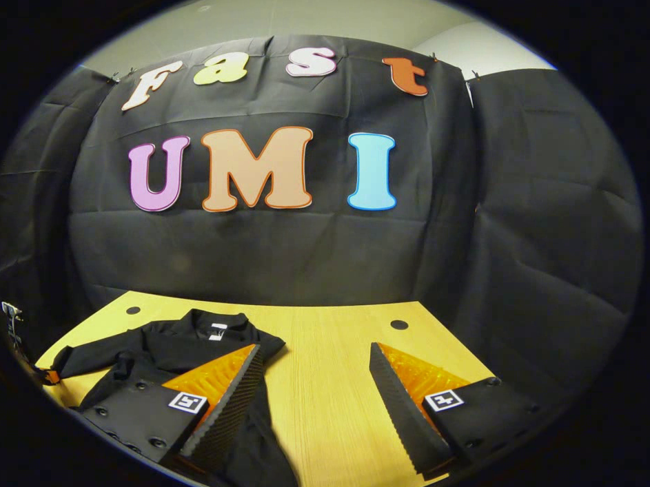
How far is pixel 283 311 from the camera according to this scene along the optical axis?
0.636 m

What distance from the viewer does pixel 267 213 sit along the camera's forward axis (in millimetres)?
675

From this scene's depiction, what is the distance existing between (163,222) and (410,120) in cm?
97.1

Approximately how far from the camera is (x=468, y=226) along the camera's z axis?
0.792 m

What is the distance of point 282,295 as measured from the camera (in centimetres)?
71.9

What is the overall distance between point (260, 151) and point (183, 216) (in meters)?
0.347

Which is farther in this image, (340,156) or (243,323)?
(340,156)

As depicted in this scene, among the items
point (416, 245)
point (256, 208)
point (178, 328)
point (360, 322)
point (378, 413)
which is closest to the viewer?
point (378, 413)

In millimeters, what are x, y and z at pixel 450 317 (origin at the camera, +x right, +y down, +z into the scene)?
(572, 359, 858)

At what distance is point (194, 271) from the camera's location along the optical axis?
2.203 feet

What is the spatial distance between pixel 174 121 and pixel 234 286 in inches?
28.92

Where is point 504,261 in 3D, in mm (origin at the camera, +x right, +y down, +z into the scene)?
(685, 53, 660)

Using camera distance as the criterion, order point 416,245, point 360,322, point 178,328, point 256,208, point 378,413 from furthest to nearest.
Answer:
point 416,245 > point 256,208 > point 360,322 > point 178,328 > point 378,413

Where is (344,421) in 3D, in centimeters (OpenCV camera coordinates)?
(3.8, 31.1, 24.6)

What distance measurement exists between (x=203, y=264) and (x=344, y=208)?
0.501 meters

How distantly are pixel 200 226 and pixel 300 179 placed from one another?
36.3 centimetres

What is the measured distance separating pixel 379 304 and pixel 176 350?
0.656 metres

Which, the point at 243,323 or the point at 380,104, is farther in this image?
the point at 380,104

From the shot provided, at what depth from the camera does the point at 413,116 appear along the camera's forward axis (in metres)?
0.693

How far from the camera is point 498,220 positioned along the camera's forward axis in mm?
698

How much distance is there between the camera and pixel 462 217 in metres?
0.781

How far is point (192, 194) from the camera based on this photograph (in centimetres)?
63.2

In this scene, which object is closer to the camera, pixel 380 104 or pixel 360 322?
pixel 360 322
